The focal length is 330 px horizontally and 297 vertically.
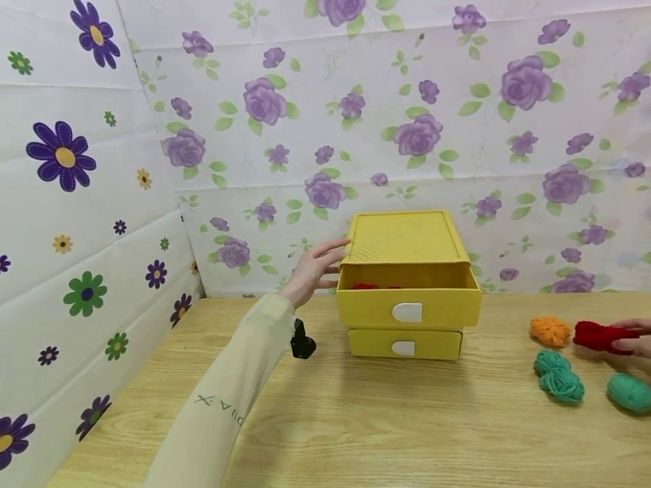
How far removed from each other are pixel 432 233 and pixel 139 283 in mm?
526

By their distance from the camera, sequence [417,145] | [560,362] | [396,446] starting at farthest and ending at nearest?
[417,145] > [560,362] > [396,446]

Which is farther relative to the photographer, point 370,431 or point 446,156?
point 446,156

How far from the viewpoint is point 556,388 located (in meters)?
0.47

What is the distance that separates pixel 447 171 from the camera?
2.100ft

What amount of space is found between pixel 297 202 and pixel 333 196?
7.9 centimetres

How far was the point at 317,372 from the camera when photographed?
580 millimetres

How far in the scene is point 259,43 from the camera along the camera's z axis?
576 mm

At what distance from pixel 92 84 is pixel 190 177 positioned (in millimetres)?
229

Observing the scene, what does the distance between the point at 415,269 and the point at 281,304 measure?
249 millimetres

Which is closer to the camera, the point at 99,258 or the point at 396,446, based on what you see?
the point at 396,446

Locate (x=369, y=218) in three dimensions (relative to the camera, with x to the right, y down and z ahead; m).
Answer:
(0.085, -0.054, 0.642)

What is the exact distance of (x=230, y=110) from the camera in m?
0.63

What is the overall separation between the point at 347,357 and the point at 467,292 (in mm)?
282

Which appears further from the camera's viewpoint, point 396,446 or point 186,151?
point 186,151

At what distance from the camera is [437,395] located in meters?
0.51

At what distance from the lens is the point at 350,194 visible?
2.255ft

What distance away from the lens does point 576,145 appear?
0.59 meters

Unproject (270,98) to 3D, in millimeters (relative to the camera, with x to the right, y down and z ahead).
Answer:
(-101, -299, 619)

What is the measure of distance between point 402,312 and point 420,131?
38.4 centimetres

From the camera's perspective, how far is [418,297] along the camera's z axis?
1.402ft

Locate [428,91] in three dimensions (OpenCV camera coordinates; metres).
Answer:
(0.181, -0.297, 0.583)

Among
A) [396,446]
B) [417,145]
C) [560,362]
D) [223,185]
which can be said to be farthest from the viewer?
[223,185]
